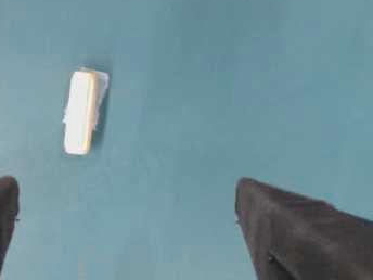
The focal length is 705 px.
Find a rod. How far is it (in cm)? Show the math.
Location: (81, 111)
Edge pixels: (73, 155), (93, 68)
Apparent span = sqrt((93 - 73)^2 + (155 - 68)^2) = 89 px
True span: about 2.6 cm
Depth = focal length * true span / apparent span = 705 * 2.6 / 89 = 20.6 cm
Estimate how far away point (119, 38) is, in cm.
20.7
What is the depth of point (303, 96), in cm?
21.0
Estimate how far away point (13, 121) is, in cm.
21.0
